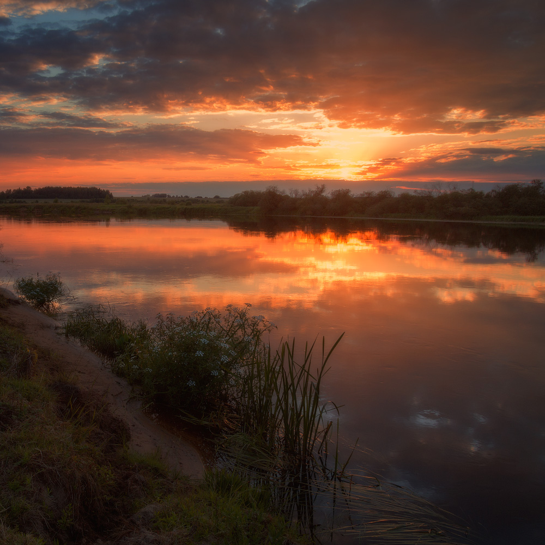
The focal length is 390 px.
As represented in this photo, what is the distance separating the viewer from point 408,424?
486 cm

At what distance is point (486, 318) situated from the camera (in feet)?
30.7

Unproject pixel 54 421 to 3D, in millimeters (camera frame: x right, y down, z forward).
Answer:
(-1956, 1331, 3500)

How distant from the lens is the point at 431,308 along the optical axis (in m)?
10.1

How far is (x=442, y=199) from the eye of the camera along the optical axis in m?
63.3

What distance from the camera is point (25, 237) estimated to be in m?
26.3

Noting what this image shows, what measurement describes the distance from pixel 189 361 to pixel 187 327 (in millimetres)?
607

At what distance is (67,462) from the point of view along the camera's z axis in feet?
9.63

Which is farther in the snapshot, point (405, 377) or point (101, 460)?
point (405, 377)

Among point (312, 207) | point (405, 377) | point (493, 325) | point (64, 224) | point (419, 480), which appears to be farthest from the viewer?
point (312, 207)

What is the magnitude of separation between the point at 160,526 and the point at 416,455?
2.87m

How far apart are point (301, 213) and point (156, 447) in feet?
246

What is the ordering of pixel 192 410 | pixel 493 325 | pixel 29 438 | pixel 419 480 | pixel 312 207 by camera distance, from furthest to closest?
pixel 312 207, pixel 493 325, pixel 192 410, pixel 419 480, pixel 29 438

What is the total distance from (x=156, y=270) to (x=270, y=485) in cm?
1166

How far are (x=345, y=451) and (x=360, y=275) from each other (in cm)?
1038

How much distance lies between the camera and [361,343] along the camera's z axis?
7.52 meters

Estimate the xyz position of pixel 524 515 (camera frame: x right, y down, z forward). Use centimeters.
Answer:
(229, 221, 356)

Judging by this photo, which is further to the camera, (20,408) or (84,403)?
(84,403)

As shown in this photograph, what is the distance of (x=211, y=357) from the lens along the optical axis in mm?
4973

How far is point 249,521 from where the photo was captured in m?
3.01

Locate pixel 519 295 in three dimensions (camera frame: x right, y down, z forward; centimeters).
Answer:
(743, 70, 1177)

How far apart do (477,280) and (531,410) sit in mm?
9321
